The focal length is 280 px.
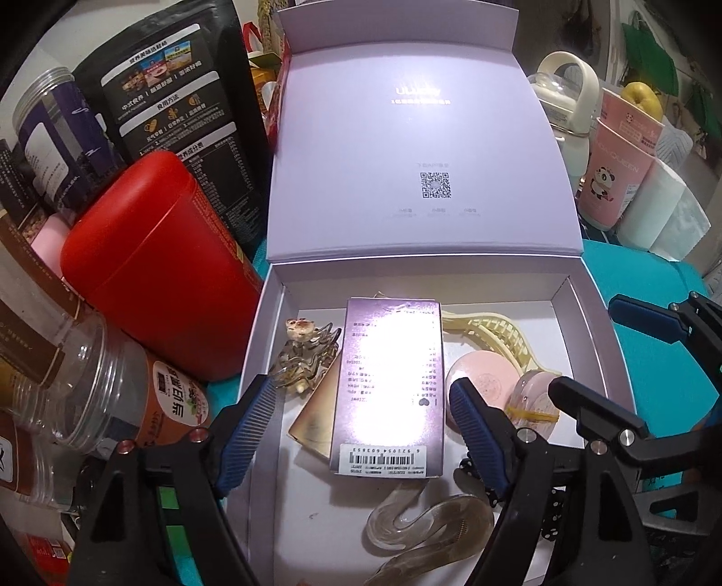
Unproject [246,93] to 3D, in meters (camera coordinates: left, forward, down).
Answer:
(0.088, 0.156, -0.166)

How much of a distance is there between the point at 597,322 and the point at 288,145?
0.818 ft

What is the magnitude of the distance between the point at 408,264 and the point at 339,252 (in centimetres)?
4.3

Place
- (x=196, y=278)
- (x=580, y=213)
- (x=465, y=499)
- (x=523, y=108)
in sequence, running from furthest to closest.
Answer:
(x=580, y=213) → (x=523, y=108) → (x=196, y=278) → (x=465, y=499)

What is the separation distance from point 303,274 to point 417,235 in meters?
0.077

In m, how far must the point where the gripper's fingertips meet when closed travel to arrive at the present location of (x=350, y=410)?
0.019

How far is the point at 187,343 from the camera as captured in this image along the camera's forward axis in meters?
0.147

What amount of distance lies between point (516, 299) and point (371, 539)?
19.0 centimetres

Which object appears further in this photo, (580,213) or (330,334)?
(580,213)

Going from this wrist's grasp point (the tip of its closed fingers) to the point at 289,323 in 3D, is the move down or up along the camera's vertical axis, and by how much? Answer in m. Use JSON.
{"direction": "up", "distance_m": 0.023}

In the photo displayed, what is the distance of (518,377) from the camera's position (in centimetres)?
14.5

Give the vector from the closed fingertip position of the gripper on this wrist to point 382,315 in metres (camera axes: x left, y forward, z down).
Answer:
(-0.012, 0.010, -0.029)

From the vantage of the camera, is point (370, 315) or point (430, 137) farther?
point (430, 137)

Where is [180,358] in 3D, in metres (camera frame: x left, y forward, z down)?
(0.116, 0.151, 0.035)

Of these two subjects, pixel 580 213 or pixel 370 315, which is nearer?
pixel 370 315

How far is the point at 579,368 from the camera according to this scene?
0.149 meters

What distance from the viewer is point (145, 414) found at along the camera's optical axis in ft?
0.345

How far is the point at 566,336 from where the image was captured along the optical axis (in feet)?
0.552

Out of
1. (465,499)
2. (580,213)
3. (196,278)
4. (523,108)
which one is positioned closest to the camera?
(465,499)

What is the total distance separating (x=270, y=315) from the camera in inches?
6.61

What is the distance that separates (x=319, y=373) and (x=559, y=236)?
0.184 metres

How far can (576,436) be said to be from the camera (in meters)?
0.133

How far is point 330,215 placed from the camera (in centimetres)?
16.7

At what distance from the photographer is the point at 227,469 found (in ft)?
0.206

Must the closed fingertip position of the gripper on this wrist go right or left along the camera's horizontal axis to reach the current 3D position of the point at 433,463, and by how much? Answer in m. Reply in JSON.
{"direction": "right", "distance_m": 0.032}

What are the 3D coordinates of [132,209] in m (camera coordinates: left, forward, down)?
(0.104, 0.089, -0.044)

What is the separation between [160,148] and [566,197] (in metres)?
0.303
